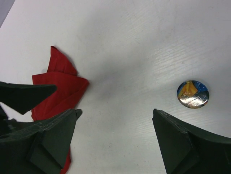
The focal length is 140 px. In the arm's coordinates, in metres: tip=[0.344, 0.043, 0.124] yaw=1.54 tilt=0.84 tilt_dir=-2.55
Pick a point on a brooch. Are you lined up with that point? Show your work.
Brooch: at (192, 94)
Where the gripper would land if lowered straight down: (150, 85)
Offset right in the picture ~ 0.067 m
Offset up in the picture ~ -0.005 m
Picture right, in the arm's axes = (cos(yaw), sin(yaw)) = (cos(1.54), sin(1.54)) = (0.031, 1.000)
Picture up, in the arm's axes = (-sin(yaw), cos(yaw)) = (-1.000, 0.031)
Move = offset right * picture right + offset up * picture up = 0.067 * (0.031, 1.000) + (-0.005) * (-1.000, 0.031) = (0.007, 0.067) m
Goal = tip + move = (0.344, 0.043) + (0.007, 0.067) = (0.351, 0.110) m
Distance to move = sqrt(0.007**2 + 0.067**2) = 0.067 m
Lined up (within 0.02 m)? 0.067 >= 0.02, so no
